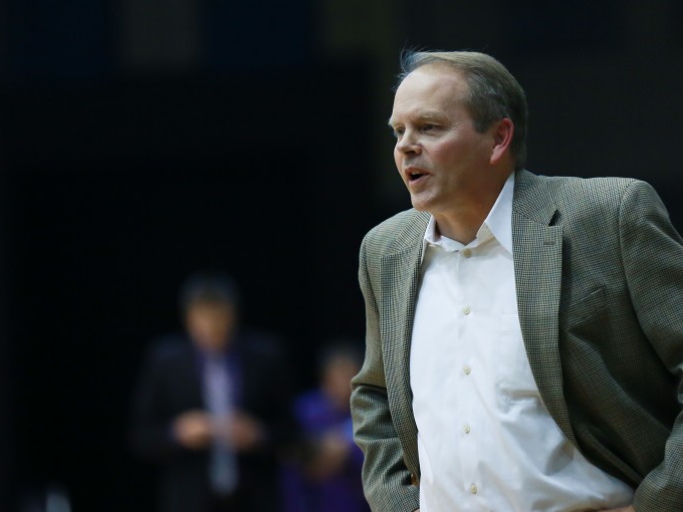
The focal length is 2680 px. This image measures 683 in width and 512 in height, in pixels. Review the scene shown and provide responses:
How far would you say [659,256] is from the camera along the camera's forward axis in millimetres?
5056

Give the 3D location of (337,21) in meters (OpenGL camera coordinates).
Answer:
(-0.02, 1.65, -18.89)

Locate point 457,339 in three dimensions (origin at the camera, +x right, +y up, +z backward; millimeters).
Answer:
(231, -167, -5350)

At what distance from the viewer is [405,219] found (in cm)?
594

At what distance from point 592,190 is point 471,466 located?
1.98 feet

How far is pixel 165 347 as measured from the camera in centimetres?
1414

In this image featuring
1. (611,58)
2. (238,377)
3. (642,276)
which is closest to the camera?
(642,276)

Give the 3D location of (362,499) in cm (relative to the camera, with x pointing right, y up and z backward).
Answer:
(12, -146, -1609)

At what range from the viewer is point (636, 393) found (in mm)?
5197

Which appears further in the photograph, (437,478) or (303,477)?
(303,477)

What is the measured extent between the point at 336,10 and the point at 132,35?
1.61m

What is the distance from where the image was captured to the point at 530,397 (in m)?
5.16

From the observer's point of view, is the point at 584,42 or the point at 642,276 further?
the point at 584,42

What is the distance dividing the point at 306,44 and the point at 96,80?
163 centimetres

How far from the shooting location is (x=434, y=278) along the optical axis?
5.60m

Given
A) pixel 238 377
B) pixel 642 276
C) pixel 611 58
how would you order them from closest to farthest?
pixel 642 276
pixel 238 377
pixel 611 58

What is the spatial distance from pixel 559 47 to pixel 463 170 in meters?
12.3

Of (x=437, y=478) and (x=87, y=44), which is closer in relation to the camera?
(x=437, y=478)

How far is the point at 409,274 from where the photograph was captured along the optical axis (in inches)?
223

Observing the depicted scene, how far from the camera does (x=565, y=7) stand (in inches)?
696

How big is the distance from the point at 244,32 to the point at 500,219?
554 inches

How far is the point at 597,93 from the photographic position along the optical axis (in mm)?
17414

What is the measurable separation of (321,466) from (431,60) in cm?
1045
